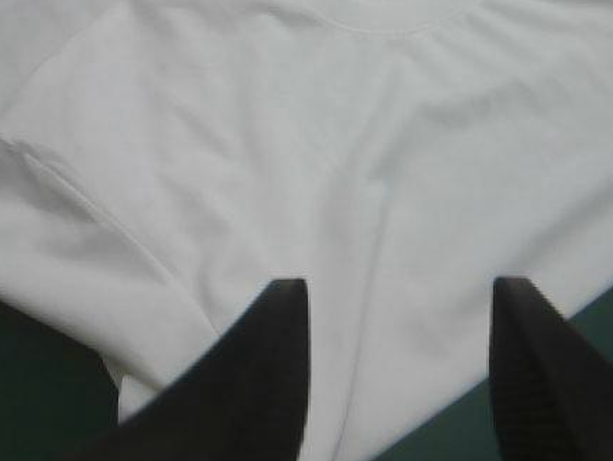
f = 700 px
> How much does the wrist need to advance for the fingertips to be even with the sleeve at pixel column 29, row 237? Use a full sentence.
To be level with the sleeve at pixel column 29, row 237, the gripper must still advance 0.201 meters.
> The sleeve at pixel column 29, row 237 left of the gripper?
Yes.
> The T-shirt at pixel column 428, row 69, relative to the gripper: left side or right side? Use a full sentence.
To line up with the T-shirt at pixel column 428, row 69, the gripper must shift right.
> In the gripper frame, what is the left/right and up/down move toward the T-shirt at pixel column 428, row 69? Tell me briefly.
Go 0.019 meters right and 0.036 meters down.
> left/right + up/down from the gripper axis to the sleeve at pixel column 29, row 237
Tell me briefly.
Shift 0.176 meters left and 0.091 meters down.
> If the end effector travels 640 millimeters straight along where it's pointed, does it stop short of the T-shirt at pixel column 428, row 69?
No.
